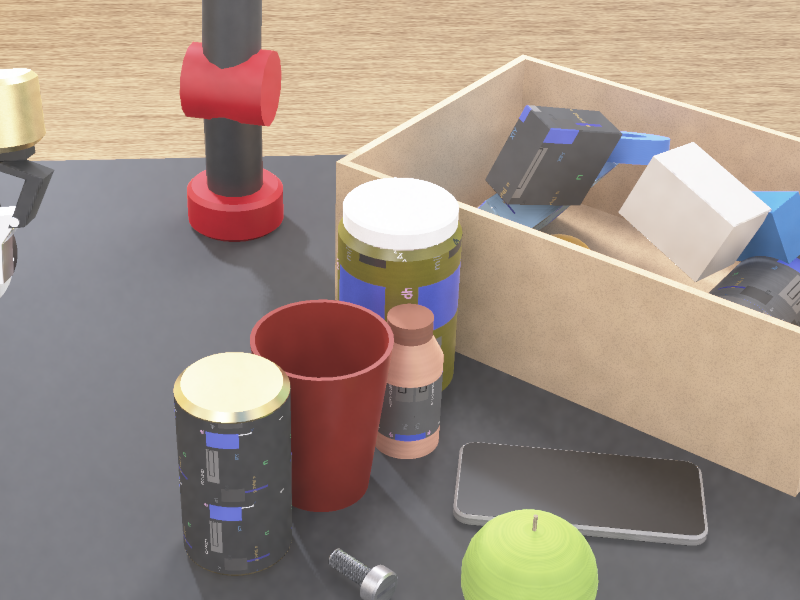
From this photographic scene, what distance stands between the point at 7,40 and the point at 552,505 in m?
2.467

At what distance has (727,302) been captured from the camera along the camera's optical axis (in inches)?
35.39

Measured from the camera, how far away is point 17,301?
109.3 centimetres

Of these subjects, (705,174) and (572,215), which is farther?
(572,215)

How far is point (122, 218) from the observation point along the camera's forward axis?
1.205 metres

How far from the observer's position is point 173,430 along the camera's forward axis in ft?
3.165

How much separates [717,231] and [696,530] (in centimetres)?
21.2

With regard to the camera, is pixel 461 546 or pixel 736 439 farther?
pixel 736 439

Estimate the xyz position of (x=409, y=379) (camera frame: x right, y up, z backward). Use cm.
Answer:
(0.6, -5.1, -91.2)

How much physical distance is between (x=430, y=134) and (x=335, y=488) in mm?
352

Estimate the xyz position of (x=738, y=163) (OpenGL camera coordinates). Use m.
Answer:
(0.270, 0.109, -1.137)

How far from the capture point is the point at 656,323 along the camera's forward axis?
933 millimetres

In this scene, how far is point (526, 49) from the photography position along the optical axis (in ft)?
10.243

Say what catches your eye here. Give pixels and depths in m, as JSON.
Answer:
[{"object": "bottle", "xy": [411, 386], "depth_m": 0.915}, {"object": "phone", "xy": [584, 491], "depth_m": 0.912}]

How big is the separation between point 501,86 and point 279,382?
47.6 centimetres

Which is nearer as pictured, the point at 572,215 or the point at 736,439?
the point at 736,439

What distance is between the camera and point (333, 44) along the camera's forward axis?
10.208ft

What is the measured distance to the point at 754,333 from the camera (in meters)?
0.891
